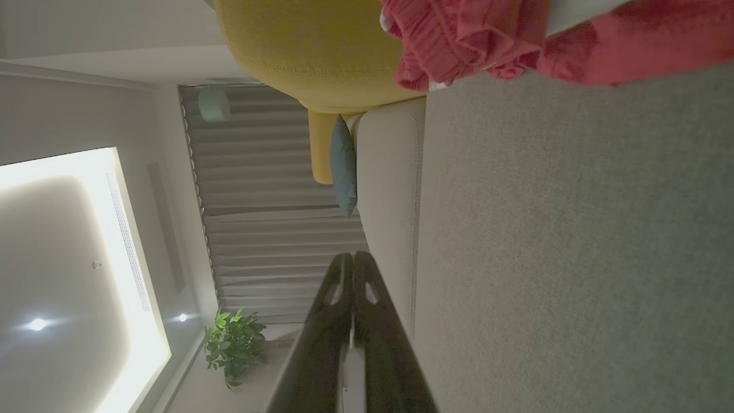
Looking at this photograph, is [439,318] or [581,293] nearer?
[581,293]

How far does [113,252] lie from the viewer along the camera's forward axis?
8.230 ft

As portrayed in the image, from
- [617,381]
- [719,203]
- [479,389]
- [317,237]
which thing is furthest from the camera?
[317,237]

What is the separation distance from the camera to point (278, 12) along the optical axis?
0.492 metres

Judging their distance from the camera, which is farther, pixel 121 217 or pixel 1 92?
pixel 121 217

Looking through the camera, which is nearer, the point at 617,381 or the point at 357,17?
the point at 617,381

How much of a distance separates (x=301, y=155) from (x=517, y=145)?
3785mm

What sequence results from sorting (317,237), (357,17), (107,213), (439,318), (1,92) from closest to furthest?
(439,318) < (357,17) < (1,92) < (107,213) < (317,237)

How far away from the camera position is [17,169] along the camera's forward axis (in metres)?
1.836

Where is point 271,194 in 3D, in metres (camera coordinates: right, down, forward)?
(-1.151, -0.143, 3.921)

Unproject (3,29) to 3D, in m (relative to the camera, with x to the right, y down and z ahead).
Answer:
(-1.830, -0.903, 1.533)

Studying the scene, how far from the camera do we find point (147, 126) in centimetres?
334.1

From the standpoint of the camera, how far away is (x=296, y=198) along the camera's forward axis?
3.966m

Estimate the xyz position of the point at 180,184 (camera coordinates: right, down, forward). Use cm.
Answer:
(-213.7, -25.5, 368.0)

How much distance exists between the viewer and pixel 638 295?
0.129 metres

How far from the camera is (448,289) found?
30.9cm

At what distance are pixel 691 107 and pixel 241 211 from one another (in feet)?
13.612

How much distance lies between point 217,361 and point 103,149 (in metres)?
2.390

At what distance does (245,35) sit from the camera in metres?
0.509

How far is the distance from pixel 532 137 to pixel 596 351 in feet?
0.371

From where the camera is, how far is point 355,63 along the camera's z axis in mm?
530

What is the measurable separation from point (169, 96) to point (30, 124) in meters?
1.601

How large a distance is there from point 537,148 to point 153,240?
385.3 cm
